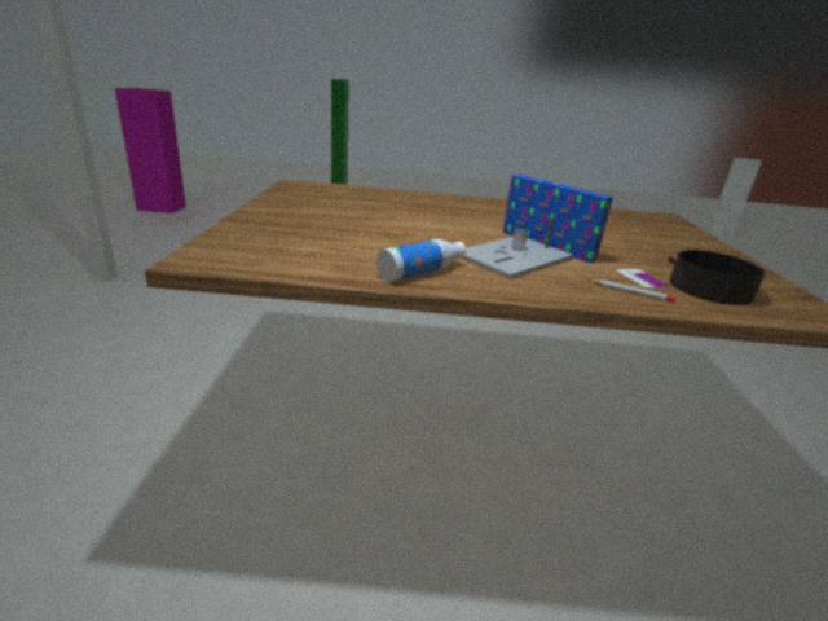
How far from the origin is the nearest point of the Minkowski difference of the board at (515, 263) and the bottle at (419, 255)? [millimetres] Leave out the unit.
21

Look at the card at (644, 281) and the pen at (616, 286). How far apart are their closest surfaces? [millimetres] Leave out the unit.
37

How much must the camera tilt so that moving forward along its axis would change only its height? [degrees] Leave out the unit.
64

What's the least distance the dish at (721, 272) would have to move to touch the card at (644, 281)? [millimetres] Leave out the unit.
9

